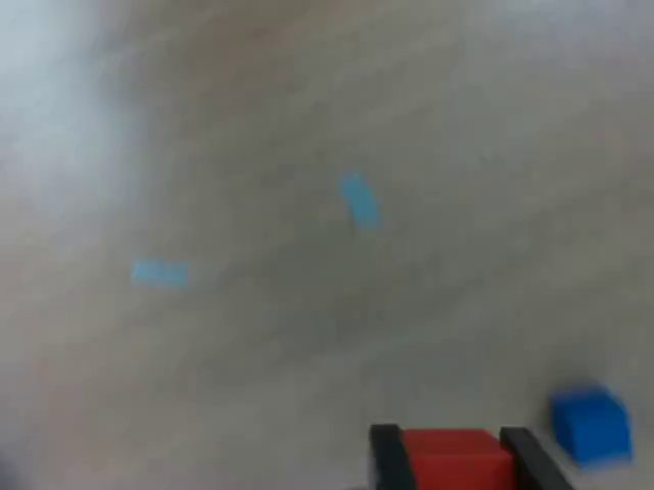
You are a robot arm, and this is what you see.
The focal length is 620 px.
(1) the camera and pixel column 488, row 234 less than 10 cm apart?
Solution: no
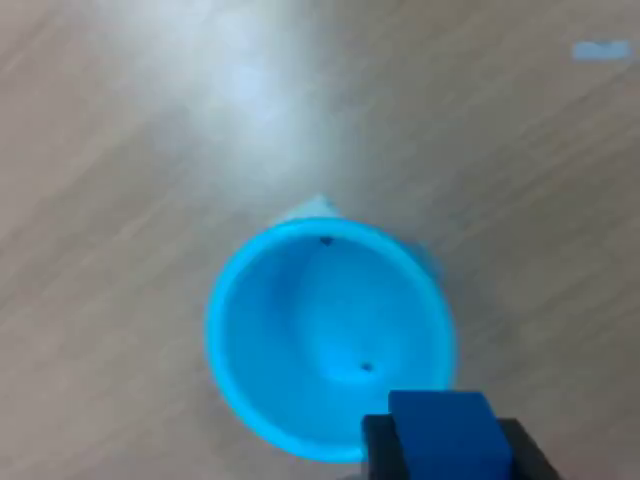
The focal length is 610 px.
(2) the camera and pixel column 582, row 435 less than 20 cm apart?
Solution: no
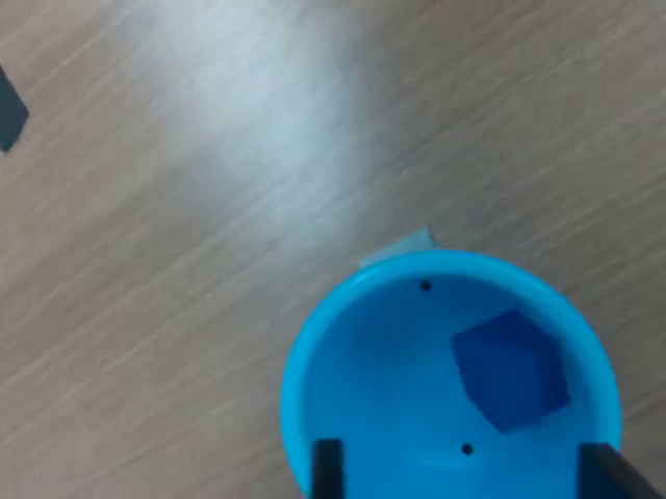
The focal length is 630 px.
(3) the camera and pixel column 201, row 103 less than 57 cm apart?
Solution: yes
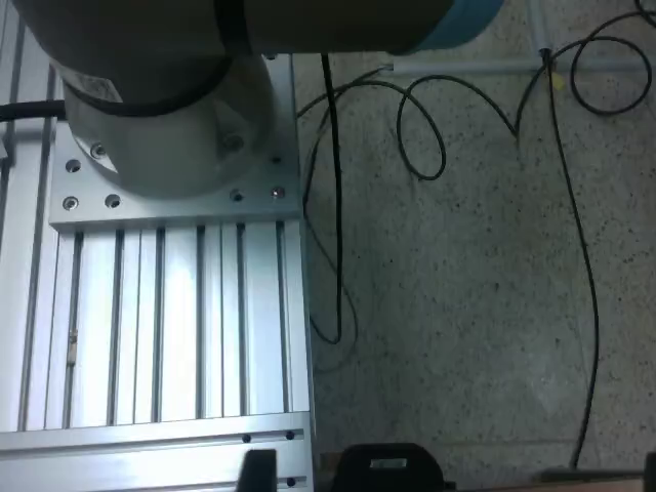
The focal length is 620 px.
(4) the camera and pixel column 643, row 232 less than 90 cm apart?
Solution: no
